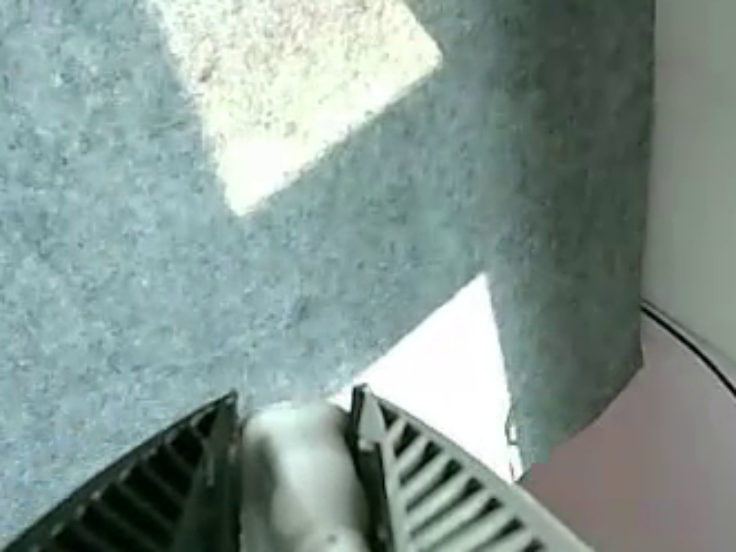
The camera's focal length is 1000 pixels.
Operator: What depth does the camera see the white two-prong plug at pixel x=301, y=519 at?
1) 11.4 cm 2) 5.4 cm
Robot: 1) 11.4 cm
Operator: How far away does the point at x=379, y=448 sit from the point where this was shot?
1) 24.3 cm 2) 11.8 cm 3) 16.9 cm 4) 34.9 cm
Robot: 2) 11.8 cm
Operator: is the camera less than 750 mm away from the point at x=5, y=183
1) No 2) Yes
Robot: 2) Yes
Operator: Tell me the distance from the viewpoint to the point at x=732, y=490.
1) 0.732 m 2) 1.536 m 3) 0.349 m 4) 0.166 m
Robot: 1) 0.732 m
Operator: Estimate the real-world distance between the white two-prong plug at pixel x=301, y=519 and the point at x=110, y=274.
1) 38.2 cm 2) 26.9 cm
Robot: 2) 26.9 cm
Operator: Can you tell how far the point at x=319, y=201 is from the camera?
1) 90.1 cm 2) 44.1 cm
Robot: 2) 44.1 cm
